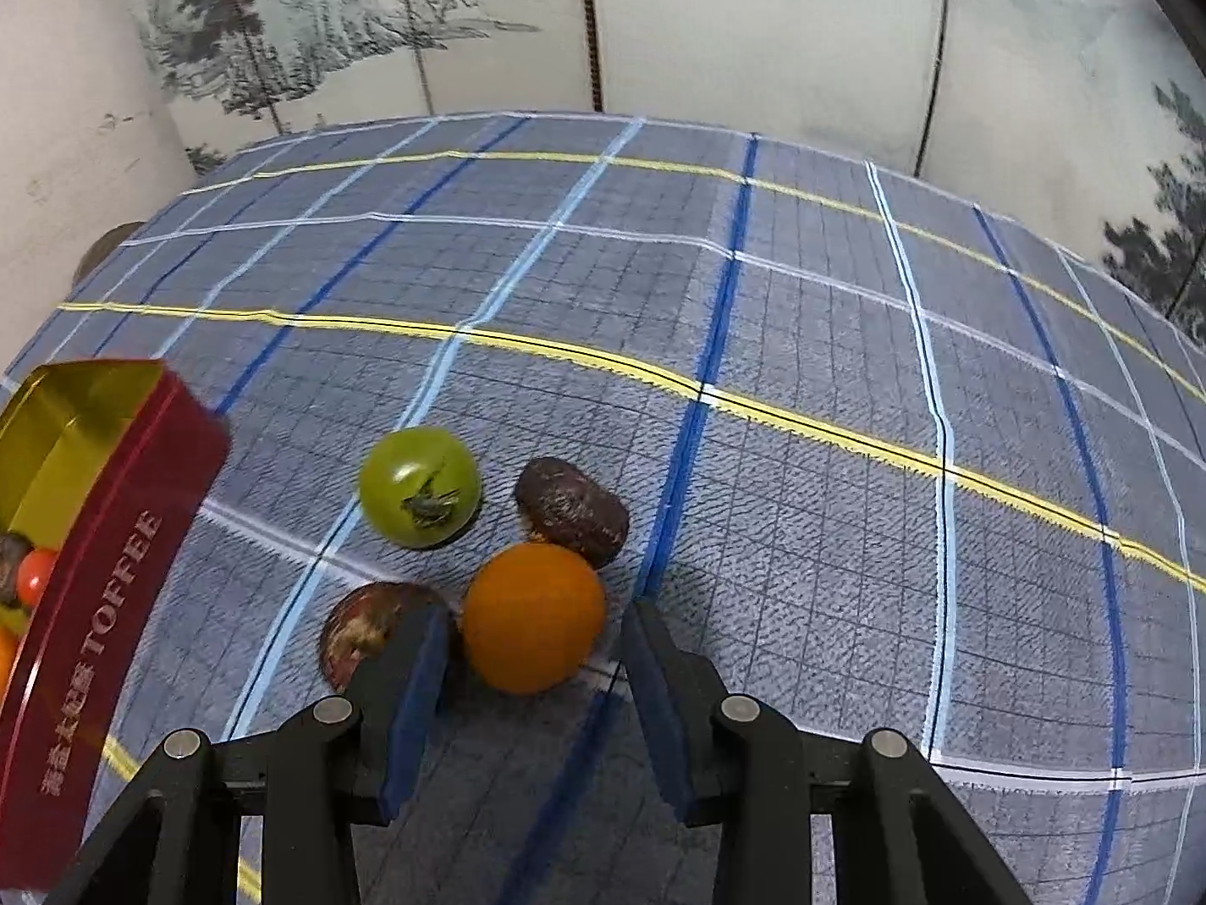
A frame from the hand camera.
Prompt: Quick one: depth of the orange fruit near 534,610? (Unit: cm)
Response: Roughly 11.6cm from the viewpoint.

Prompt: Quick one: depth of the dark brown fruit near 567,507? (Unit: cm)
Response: Roughly 13.4cm from the viewpoint.

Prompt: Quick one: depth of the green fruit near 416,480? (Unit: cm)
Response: Roughly 14.3cm from the viewpoint.

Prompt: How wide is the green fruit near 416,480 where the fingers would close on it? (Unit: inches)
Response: About 1.4in across.

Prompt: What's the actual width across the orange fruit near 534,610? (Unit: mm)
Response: Probably around 32mm.

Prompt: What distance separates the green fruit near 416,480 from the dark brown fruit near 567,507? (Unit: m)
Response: That's roughly 0.043m.

